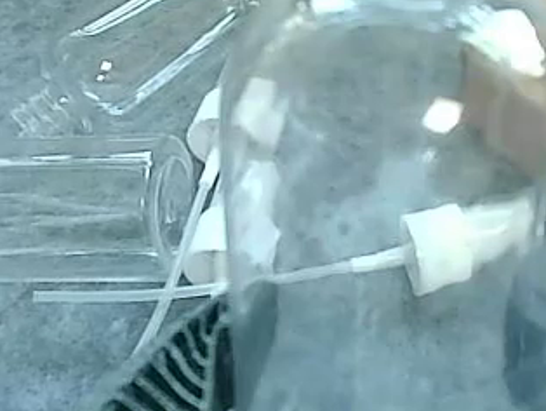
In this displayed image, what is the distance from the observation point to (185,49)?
308 millimetres

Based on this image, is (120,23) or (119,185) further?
(120,23)

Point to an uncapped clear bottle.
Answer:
[406, 171]

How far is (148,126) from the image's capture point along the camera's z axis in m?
0.28

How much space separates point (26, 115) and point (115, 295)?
0.09 m

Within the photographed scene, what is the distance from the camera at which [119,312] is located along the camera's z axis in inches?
9.32

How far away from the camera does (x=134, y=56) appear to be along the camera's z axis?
1.015 feet

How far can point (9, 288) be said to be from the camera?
249 mm

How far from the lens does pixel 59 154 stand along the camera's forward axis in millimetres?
282

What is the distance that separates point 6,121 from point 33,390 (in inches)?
4.46

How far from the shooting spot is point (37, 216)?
0.869ft

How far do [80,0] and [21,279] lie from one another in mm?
140

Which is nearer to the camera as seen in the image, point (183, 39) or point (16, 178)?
point (16, 178)

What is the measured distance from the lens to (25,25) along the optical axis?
1.096 feet

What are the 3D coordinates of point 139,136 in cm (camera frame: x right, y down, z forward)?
(-4.6, -2.4, 28.1)

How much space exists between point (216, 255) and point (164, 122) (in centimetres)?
7.4

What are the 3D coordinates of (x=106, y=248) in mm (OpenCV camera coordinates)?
(-51, 13, 252)

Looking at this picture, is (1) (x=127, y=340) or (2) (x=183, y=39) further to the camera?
(2) (x=183, y=39)
